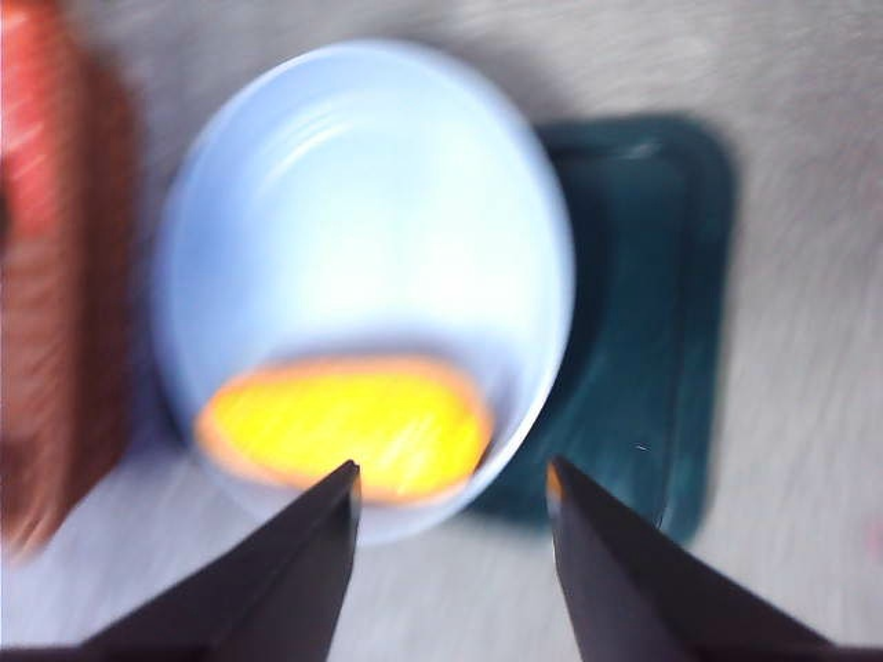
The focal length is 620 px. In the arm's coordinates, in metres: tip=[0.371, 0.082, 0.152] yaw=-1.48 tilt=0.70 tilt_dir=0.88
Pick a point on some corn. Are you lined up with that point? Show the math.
Corn: pixel (346, 429)
Spot straight below the gripper: (620, 443)
Gap right in the image ≈ -0.086 m
Gap up in the image ≈ 0.004 m
Image right, in the arm's axes = (cos(yaw), sin(yaw)) = (cos(-1.48), sin(-1.48)) = (0.091, -0.996)
Image up, in the arm's axes = (-sin(yaw), cos(yaw)) = (0.996, 0.091)
Move = gap right × image right + gap up × image up = -0.086 × (0.091, -0.996) + 0.004 × (0.996, 0.091) = (-0.004, 0.086) m
New position = tip + move = (0.371, 0.082) + (-0.004, 0.086) = (0.367, 0.168) m
Distance to move = √((-0.004)² + 0.086²) = 0.086 m
Lined up (within 0.02 m)? 0.086 ≥ 0.02, so no
